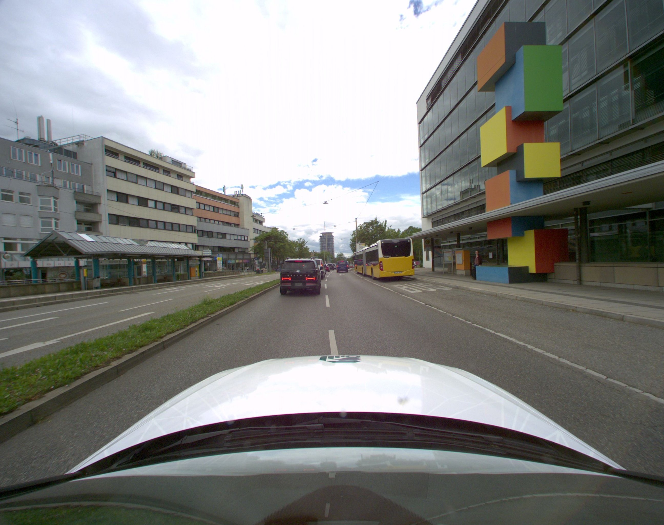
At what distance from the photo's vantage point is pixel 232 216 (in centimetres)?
7732

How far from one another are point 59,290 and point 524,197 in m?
30.6

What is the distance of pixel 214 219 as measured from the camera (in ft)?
229

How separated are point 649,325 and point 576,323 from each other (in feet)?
3.67

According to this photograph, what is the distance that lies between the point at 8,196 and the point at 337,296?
151 feet

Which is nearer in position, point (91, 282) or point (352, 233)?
point (91, 282)

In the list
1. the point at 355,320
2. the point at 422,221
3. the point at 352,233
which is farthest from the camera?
the point at 352,233

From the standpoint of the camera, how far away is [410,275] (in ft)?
65.1

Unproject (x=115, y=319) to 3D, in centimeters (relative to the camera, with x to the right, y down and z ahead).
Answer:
(-683, 178, 767)

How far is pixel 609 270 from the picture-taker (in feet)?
30.7

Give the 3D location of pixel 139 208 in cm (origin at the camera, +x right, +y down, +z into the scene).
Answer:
(-3509, -927, 4424)

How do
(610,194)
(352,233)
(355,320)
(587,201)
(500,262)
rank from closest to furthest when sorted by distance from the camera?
(355,320)
(610,194)
(587,201)
(500,262)
(352,233)

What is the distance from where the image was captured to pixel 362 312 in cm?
764

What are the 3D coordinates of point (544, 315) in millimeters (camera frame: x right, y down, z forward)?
(5237, 1348, 6269)

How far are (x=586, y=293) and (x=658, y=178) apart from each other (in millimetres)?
3517

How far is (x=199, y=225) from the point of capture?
62.1 metres

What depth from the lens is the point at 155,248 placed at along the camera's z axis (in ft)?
98.8

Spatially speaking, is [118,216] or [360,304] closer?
[360,304]

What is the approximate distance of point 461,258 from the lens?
17.9m

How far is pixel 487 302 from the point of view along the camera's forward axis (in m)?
8.29

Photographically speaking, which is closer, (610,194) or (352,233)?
(610,194)

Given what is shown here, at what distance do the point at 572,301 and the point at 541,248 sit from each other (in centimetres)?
559

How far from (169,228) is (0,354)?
56.6 metres
